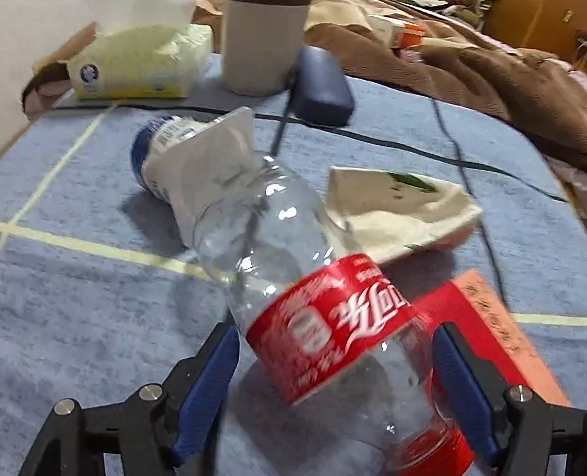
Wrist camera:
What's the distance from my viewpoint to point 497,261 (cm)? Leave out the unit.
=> 19.3
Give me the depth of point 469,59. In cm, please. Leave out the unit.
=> 53.6
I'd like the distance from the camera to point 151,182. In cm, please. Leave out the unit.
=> 16.8
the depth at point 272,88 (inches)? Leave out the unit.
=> 11.4
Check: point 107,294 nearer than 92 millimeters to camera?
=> no
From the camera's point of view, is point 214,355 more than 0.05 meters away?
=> yes
